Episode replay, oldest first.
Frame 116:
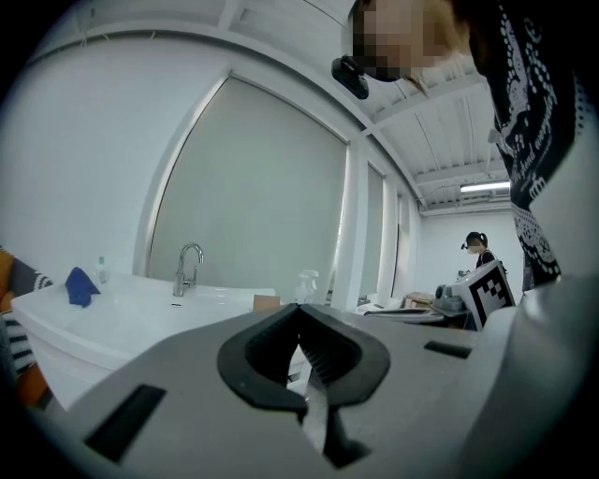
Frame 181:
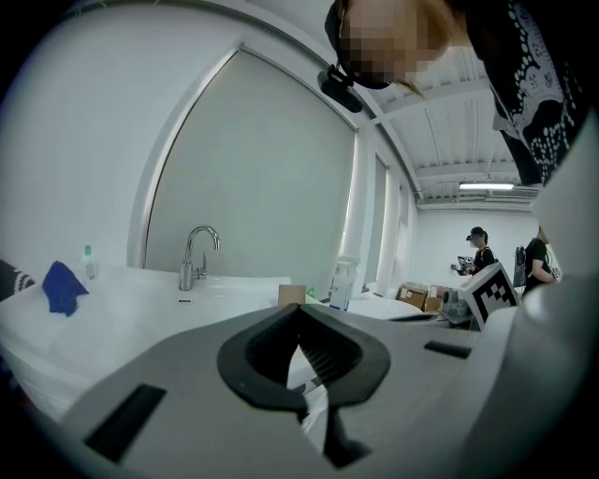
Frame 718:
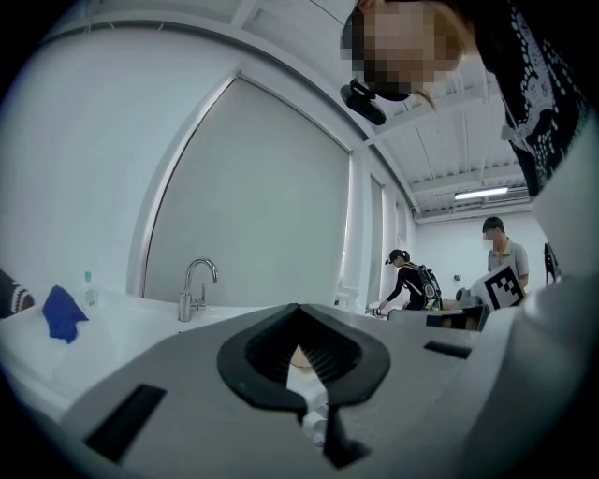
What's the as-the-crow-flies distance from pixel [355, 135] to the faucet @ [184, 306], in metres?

2.21 metres

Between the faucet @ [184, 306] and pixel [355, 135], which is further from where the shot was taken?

pixel [355, 135]

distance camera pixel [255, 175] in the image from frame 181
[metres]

0.81 metres

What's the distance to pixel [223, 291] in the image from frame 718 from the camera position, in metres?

0.72 metres

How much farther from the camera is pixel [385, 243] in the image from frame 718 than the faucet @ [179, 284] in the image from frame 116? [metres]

1.53 metres

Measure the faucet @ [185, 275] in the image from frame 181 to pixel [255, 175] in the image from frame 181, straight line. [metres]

0.67 metres

